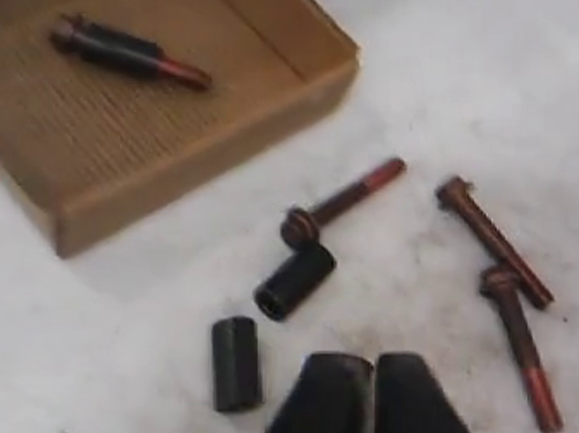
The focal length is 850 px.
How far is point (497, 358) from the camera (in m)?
0.365
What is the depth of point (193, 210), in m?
0.373
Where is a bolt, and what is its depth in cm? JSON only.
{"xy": [523, 346], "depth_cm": 35.9}
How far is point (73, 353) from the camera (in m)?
0.323
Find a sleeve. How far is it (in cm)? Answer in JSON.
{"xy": [236, 363], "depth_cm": 32.0}
